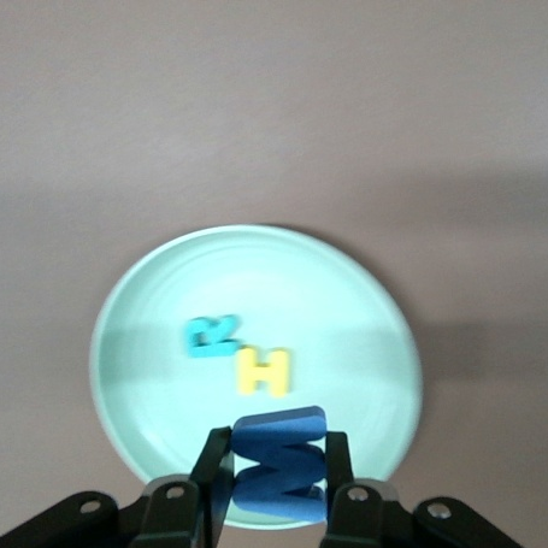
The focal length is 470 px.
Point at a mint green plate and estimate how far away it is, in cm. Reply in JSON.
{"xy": [299, 295], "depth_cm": 28.5}
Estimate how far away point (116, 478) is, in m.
0.342
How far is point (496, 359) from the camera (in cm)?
28.7
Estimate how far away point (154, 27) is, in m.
0.262
